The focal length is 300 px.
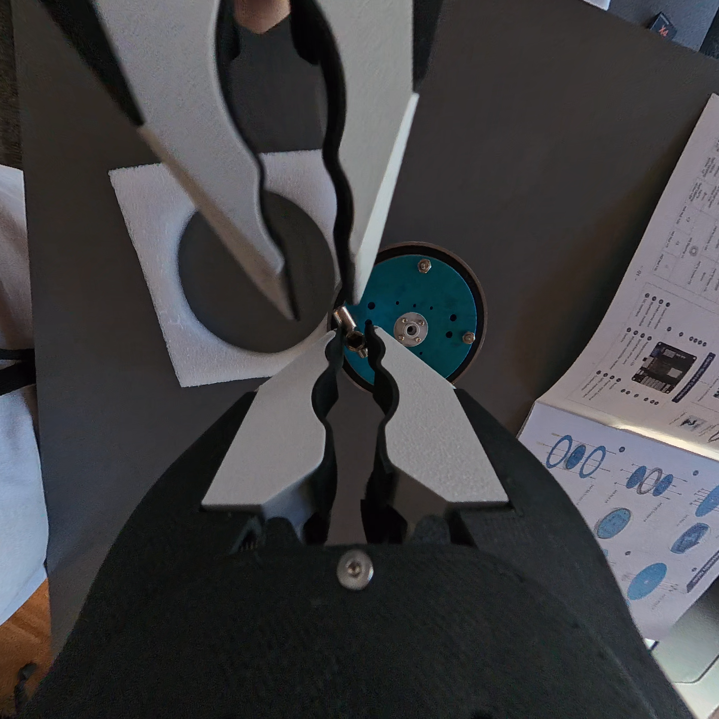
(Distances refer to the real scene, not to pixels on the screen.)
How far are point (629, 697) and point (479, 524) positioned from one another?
26 mm

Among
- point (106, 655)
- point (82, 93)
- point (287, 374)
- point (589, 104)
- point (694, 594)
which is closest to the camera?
point (106, 655)

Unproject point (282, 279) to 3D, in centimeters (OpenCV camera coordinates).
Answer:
(-2.5, -2.6, 9.9)

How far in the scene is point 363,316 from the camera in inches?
6.63

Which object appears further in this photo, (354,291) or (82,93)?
(82,93)

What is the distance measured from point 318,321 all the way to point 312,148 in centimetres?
9.6

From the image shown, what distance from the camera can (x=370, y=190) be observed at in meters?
0.089

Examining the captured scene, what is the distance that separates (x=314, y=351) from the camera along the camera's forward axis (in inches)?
4.58

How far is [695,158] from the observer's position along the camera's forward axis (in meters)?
0.182

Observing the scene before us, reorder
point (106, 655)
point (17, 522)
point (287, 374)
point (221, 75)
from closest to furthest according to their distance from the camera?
point (106, 655)
point (221, 75)
point (287, 374)
point (17, 522)

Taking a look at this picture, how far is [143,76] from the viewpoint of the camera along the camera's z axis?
6.5 centimetres

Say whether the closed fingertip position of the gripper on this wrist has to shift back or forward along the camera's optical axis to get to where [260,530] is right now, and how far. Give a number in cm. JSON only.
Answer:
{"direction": "back", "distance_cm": 9.1}

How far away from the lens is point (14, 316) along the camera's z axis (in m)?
0.192

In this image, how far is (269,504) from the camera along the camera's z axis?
64 millimetres

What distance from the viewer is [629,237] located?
196mm

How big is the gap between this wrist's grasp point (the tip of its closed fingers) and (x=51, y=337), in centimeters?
18.8

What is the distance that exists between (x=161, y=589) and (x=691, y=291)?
0.304m

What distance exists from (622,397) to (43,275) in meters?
0.384

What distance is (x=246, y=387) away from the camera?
0.205 metres

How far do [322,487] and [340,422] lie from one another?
5.78 inches

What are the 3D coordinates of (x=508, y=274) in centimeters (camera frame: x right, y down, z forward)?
(9.7, -5.6, 19.7)

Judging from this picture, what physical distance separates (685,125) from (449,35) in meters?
0.151

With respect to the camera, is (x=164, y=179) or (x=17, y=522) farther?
(x=17, y=522)

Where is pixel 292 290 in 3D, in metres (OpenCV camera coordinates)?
(-0.023, -0.024, 0.105)

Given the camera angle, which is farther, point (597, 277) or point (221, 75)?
point (597, 277)

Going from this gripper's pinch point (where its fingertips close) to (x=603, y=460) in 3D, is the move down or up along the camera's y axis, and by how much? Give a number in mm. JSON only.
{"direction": "down", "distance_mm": 96}

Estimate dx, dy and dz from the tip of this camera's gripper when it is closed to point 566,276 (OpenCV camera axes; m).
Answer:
(0.139, -0.042, 0.047)
